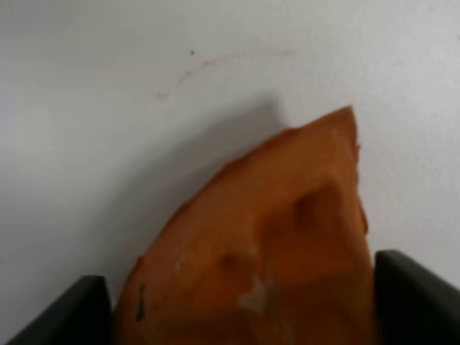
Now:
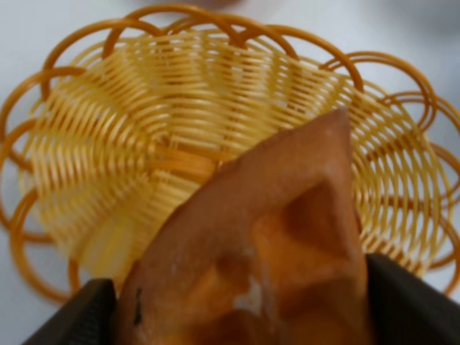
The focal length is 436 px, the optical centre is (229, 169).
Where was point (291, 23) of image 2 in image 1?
out of view
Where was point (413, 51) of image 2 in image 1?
out of view
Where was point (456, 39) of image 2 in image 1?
out of view
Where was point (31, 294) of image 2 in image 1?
out of view
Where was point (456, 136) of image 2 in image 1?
out of view
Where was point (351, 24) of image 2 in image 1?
out of view
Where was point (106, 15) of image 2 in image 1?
out of view
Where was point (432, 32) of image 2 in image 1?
out of view
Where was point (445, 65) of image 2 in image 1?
out of view
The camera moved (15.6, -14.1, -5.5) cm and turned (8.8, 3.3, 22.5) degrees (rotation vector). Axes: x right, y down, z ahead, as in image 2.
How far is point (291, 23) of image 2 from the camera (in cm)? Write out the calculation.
Same point in image 1: out of view, so can't triangulate
Depth by eye ~ 19.6 cm
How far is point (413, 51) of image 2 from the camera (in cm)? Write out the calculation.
Same point in image 1: out of view, so can't triangulate
Depth by eye ~ 20.6 cm
